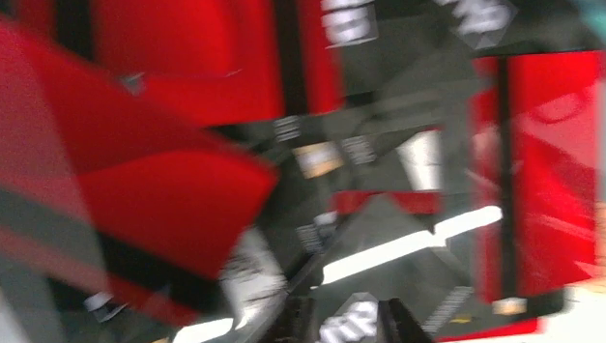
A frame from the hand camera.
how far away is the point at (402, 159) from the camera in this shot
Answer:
131 millimetres
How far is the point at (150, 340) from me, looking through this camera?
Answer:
126 millimetres
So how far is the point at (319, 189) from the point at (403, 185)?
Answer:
28 millimetres
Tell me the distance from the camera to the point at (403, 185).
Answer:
132 millimetres
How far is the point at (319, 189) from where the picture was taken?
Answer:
128 millimetres
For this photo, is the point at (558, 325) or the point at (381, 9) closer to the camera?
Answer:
The point at (381, 9)
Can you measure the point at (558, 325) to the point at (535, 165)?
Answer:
64 millimetres
